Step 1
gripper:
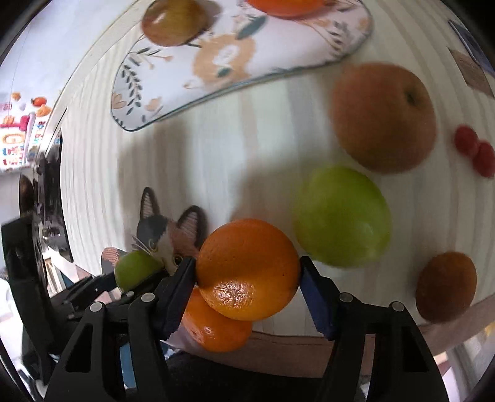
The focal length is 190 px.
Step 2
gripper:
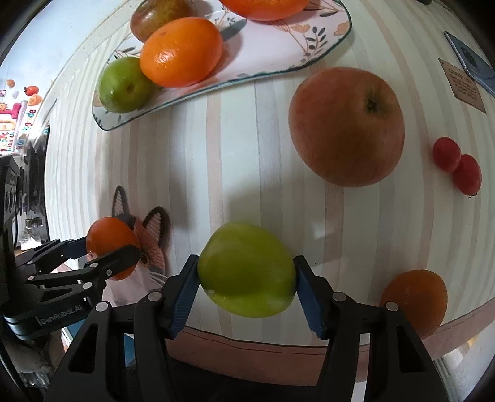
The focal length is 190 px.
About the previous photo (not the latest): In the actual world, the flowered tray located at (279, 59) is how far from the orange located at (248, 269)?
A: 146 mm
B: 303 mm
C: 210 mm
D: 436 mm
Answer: A: 146 mm
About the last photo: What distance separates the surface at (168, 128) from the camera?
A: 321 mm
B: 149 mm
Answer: B: 149 mm
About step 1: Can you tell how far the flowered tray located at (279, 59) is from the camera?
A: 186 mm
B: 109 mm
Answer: B: 109 mm
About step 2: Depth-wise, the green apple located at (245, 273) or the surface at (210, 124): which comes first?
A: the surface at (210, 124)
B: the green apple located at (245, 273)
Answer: B: the green apple located at (245, 273)
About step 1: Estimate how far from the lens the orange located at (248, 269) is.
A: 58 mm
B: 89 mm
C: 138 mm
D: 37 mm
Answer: B: 89 mm
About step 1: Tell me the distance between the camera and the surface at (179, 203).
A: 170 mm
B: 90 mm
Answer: A: 170 mm
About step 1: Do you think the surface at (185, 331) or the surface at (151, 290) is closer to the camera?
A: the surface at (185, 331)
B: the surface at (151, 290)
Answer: B: the surface at (151, 290)
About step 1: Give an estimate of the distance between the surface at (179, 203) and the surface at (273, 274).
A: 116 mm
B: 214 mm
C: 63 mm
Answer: A: 116 mm
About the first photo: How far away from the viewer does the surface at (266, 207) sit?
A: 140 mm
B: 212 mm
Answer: A: 140 mm
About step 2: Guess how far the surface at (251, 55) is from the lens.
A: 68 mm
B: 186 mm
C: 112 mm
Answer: C: 112 mm
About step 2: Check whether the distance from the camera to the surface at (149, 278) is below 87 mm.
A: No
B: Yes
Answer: A: No
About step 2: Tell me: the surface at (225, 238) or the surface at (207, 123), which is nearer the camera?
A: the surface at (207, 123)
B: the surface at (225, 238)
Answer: B: the surface at (225, 238)
